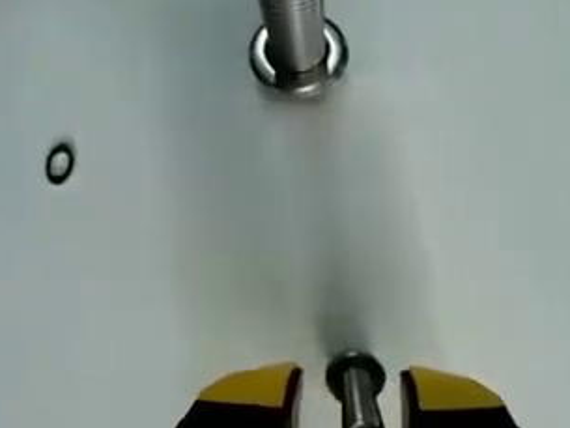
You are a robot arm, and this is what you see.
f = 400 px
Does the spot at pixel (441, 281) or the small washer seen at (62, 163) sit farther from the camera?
the small washer seen at (62, 163)
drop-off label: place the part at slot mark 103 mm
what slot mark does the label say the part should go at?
the label says it should go at the 103 mm mark.
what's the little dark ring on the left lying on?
it's lying on a plain pale surface.
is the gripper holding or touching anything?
there's a metal bolt-like piece between its fingers, but gaps show on both sides, so it doesn't look gripped.
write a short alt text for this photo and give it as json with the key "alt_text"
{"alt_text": "metal hardware and a small dark ring on a pale surface, seen from above a gripper with yellow and black fingertips"}
